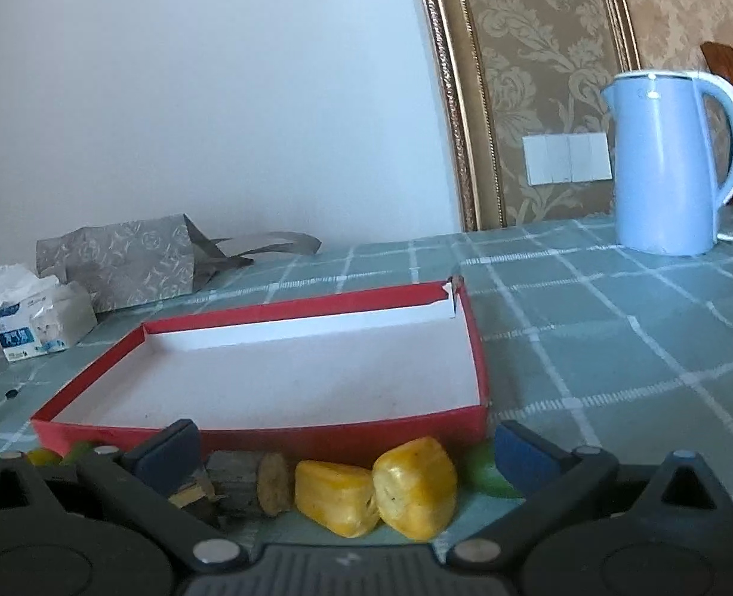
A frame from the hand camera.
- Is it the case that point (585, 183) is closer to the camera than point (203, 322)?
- No.
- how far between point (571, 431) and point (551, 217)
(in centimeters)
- 63.0cm.
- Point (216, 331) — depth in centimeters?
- 42.0cm.
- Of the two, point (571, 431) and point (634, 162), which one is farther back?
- Point (634, 162).
